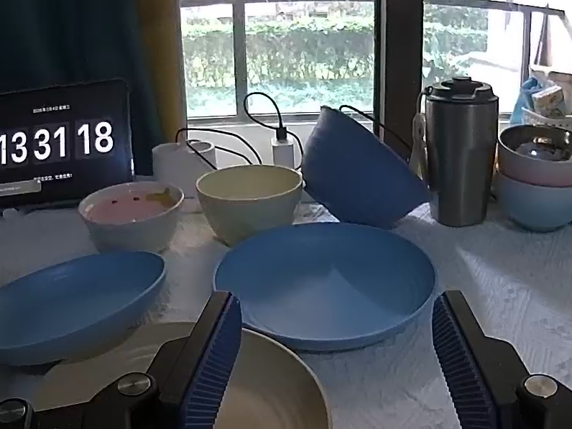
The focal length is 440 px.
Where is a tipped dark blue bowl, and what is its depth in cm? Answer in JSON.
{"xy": [364, 167], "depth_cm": 44.1}
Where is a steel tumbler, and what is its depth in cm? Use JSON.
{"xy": [461, 152], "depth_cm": 48.2}
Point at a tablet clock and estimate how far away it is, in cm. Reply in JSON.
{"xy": [55, 149], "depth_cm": 54.0}
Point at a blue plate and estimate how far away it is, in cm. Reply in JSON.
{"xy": [62, 310], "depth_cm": 32.8}
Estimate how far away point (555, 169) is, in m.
0.436
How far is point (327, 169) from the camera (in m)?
0.459
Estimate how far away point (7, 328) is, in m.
0.286
